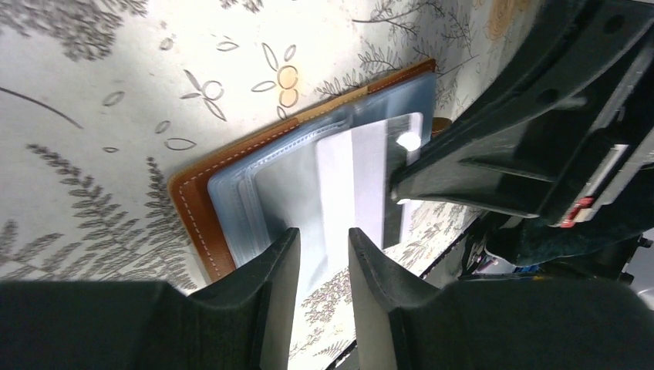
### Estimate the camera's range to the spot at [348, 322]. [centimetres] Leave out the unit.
26.1

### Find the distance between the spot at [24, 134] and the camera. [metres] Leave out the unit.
0.081

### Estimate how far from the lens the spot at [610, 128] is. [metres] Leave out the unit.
0.149

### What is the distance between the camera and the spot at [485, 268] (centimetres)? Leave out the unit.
48.9

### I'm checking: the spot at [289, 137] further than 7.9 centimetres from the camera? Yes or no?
Yes

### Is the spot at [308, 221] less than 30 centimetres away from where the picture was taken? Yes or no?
Yes

